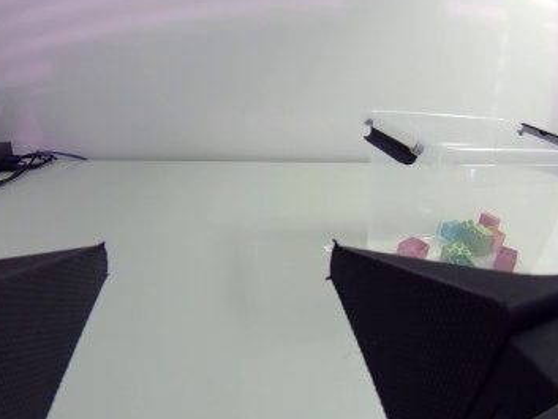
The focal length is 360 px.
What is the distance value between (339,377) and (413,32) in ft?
2.52

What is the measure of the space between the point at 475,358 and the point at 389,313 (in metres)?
0.03

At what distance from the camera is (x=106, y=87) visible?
0.70 metres

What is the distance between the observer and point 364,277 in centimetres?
9.3

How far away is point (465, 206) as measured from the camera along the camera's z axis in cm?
34.0

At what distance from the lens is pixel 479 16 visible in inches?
29.18

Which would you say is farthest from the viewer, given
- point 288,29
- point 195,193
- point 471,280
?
point 288,29

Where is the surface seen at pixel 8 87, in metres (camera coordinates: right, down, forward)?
(-0.650, -0.282, 0.650)

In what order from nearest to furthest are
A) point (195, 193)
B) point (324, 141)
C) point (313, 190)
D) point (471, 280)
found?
point (471, 280), point (195, 193), point (313, 190), point (324, 141)

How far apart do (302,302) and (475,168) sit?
21.5 centimetres

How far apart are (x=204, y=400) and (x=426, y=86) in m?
0.82

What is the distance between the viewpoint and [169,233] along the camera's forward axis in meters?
0.48

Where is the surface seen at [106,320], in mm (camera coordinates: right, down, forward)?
(-164, 114, 313)

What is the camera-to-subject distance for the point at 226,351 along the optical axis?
300mm

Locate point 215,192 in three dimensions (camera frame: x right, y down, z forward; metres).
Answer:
(-0.111, -0.030, 0.624)

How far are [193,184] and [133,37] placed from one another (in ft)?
1.17

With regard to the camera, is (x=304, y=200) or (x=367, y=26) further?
(x=367, y=26)

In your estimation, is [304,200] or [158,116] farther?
[158,116]

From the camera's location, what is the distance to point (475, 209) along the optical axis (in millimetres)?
342

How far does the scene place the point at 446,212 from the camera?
1.147 feet

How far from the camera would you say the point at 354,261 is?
0.10 m

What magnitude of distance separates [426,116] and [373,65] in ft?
1.23

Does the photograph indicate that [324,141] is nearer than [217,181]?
No
